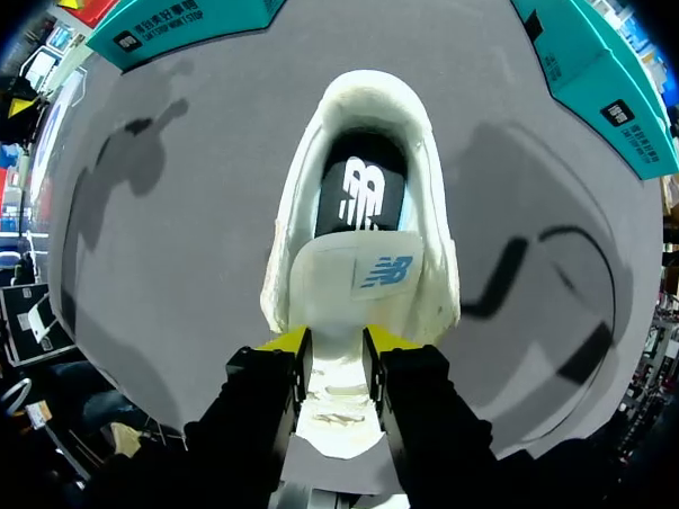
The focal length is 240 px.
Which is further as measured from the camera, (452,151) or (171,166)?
(171,166)

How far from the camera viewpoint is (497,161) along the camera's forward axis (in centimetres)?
18.8

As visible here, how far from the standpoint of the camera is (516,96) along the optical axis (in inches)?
7.06

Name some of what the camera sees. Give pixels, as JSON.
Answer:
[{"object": "padded tongue", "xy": [355, 275]}]

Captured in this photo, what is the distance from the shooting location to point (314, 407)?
0.425 feet

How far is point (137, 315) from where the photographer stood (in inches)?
8.93

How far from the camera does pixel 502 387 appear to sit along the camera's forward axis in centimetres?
19.6

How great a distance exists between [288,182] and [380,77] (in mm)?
73

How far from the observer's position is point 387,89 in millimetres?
86

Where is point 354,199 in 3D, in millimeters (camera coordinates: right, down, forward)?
(10, -37, 157)

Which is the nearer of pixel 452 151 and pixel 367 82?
pixel 367 82

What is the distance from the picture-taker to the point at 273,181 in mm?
206

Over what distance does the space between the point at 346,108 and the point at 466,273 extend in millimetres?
172

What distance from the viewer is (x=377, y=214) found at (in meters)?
0.157

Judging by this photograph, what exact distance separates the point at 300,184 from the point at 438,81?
201 millimetres

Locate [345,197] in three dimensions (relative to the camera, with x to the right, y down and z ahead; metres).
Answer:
(0.004, -0.038, 0.157)

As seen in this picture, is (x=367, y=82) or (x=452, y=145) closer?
(x=367, y=82)
